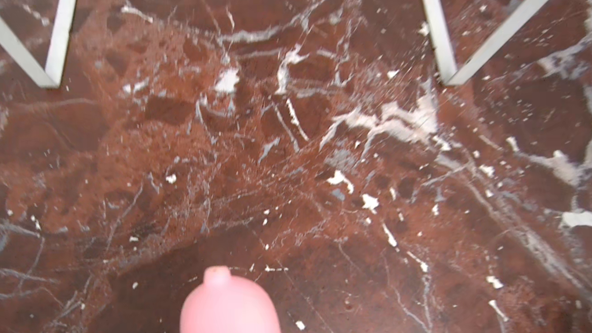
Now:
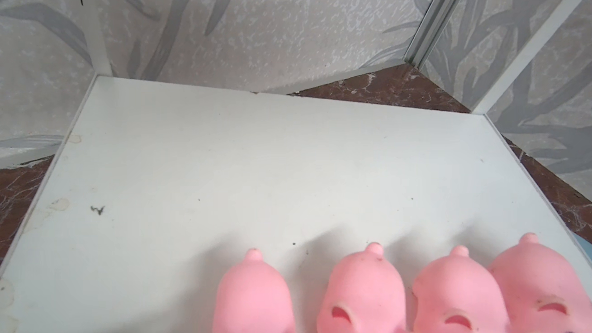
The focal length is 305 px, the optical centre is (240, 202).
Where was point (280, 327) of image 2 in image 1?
moved
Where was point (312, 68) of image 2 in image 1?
out of view
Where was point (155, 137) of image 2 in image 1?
out of view
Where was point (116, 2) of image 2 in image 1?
out of view
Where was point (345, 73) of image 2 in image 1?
out of view
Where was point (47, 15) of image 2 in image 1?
out of view
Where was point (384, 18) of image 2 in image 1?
out of view
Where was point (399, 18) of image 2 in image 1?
out of view
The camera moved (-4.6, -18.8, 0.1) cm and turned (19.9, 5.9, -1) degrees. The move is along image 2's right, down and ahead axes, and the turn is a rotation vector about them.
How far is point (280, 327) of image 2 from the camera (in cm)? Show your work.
Same point in image 1: it moved, so can't triangulate
Estimated depth ≈ 10.0 cm
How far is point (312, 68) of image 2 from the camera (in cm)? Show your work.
Same point in image 1: out of view, so can't triangulate
Estimated depth ≈ 55.6 cm
